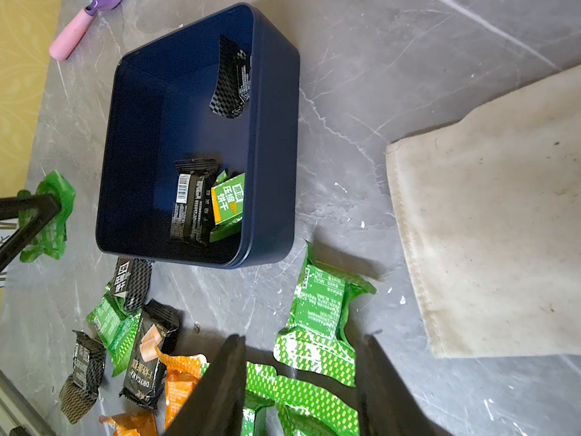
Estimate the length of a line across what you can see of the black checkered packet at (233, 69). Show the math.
Actual size ≈ 6.3 cm
Endpoints: (227, 117), (237, 44)
Size in the image = sqrt((237 - 227)^2 + (117 - 44)^2) = 74 px
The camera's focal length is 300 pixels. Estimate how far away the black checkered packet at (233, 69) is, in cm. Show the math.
Depth = focal length * actual size / size in the image = 300 * 6.3 / 74 = 25.5 cm
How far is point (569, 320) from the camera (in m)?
0.152
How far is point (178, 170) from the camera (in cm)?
30.6
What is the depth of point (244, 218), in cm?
19.9
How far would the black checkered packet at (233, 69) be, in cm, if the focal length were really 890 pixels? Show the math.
Depth = focal length * actual size / size in the image = 890 * 6.3 / 74 = 75.8 cm
